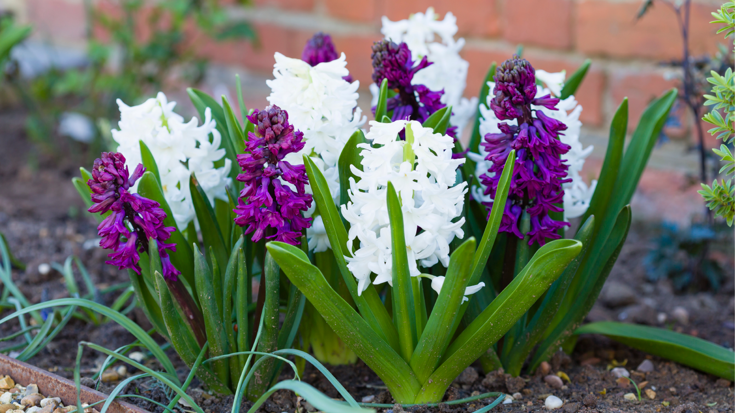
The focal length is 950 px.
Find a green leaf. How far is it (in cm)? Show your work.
Location: (340, 251)
Endpoints: (303, 155), (395, 349)
Span in the image = √((395 - 303)² + (349 - 155)²) = 215 px
Physical span ≈ 15.7 cm
Distance from the camera = focal length · physical span / span in the image = 950 · 15.7 / 215 = 69.4 cm
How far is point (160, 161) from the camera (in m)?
0.755
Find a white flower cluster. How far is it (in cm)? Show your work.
Location: (317, 120)
Endpoints: (310, 65), (329, 245)
Span in the image = √((329 - 310)² + (245 - 65)²) = 181 px
Physical span ≈ 13.8 cm
Distance from the camera = focal length · physical span / span in the image = 950 · 13.8 / 181 = 72.4 cm
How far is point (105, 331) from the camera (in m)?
0.887
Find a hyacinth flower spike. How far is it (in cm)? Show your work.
Location: (140, 225)
Endpoints: (96, 159), (204, 342)
Span in the image = √((204 - 96)² + (342 - 159)²) = 212 px
Physical span ≈ 15.4 cm
Distance from the camera = focal length · physical span / span in the image = 950 · 15.4 / 212 = 69.0 cm
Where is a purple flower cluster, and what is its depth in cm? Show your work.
Location: (528, 150)
Endpoints: (514, 55), (540, 244)
Span in the image = √((540 - 514)² + (244 - 55)²) = 191 px
Physical span ≈ 14.2 cm
Distance from the camera = focal length · physical span / span in the image = 950 · 14.2 / 191 = 70.6 cm
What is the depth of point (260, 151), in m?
0.674
